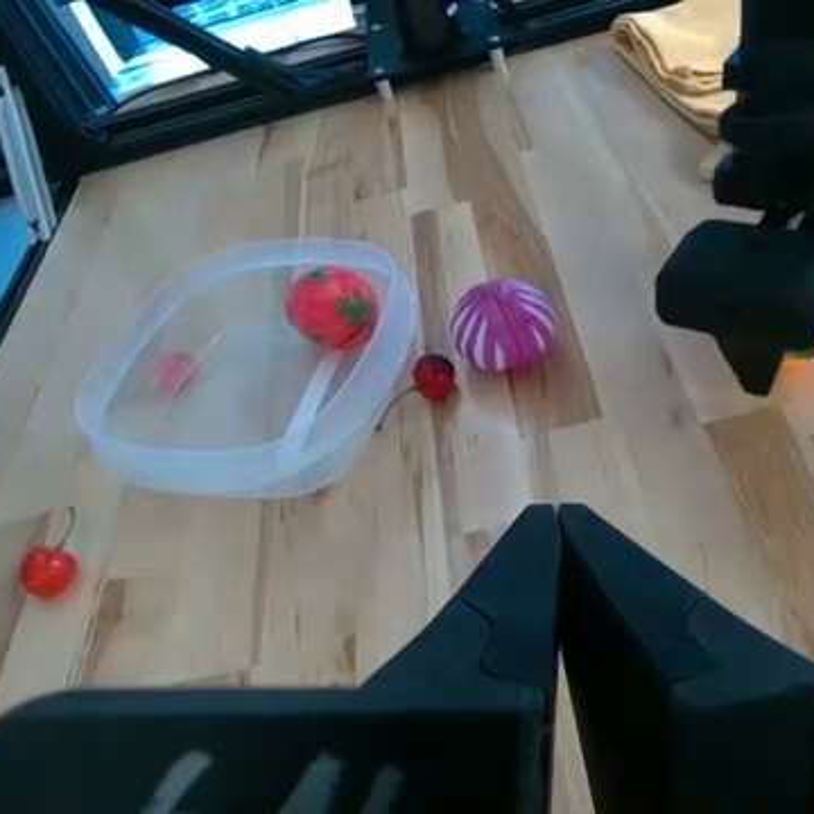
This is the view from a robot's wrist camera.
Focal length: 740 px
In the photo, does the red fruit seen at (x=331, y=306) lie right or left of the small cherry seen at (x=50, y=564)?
right
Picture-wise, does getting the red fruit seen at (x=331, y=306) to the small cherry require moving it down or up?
down
